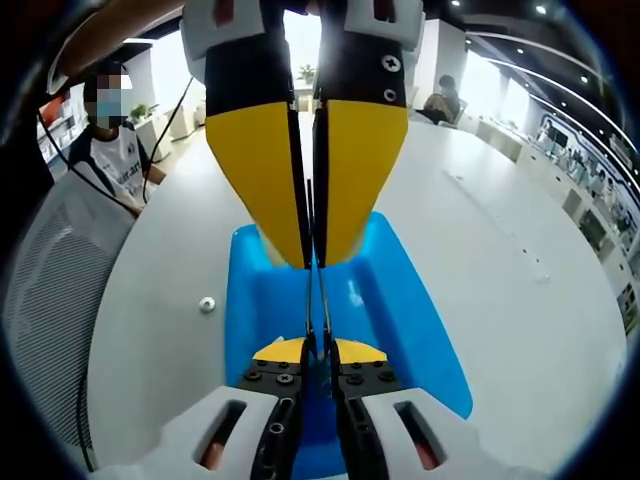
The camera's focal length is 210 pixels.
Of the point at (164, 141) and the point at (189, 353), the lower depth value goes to the point at (189, 353).
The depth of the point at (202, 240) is 21.7 cm.
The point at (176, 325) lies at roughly 14.4 cm from the camera.
